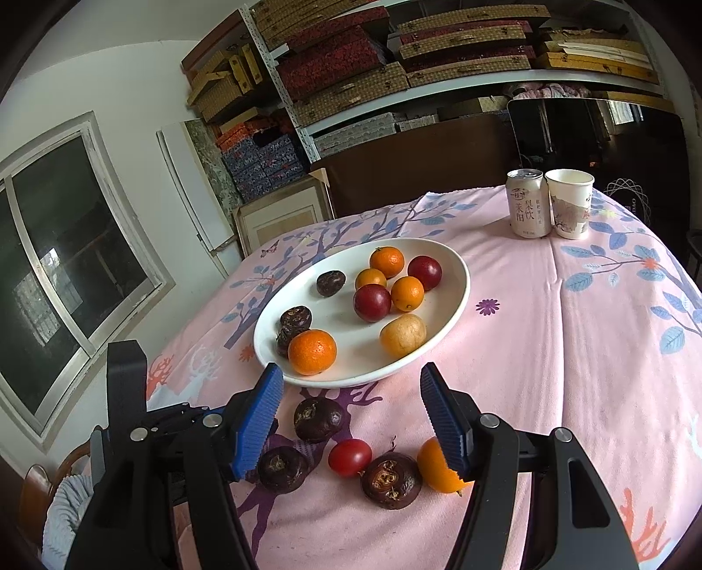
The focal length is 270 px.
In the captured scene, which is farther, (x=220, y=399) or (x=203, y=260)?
(x=203, y=260)

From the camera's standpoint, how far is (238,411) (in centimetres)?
8.2

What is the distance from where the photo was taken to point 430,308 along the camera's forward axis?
277 mm

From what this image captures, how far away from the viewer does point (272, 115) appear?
1.415 meters

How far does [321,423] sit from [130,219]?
1458mm

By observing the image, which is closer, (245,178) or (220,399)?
(220,399)

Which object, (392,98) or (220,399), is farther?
(392,98)

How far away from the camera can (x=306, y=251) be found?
0.564m

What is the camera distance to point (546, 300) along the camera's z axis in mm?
223

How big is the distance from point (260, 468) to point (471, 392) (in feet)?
0.583

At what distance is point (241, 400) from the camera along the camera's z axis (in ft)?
0.292

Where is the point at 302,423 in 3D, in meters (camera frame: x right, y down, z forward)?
(-0.042, 0.103, 0.204)

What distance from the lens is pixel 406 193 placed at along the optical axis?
109.1 cm

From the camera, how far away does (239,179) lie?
144.2 centimetres

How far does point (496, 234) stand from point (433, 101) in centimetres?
105.2

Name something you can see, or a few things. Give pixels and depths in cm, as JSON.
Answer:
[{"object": "drink can", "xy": [527, 204], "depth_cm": 28.6}]

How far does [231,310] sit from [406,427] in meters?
0.405

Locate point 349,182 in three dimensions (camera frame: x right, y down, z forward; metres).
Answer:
(-0.017, -0.536, 1.163)
